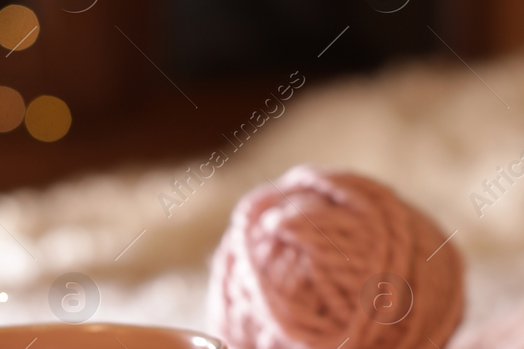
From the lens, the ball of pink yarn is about 22.3 inches away.
